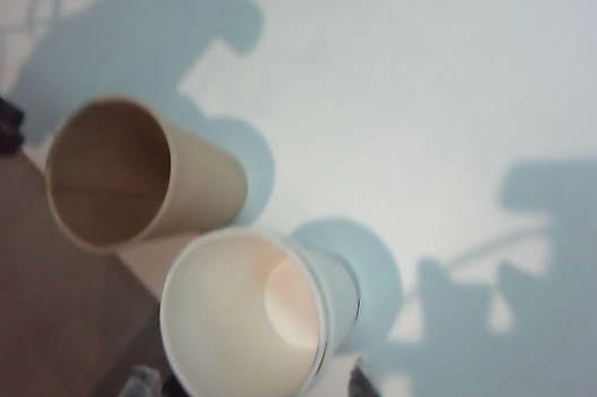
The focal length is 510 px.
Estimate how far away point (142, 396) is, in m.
0.090
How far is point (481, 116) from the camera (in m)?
0.281
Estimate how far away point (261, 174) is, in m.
0.324
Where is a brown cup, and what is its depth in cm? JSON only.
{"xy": [131, 178], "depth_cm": 30.7}
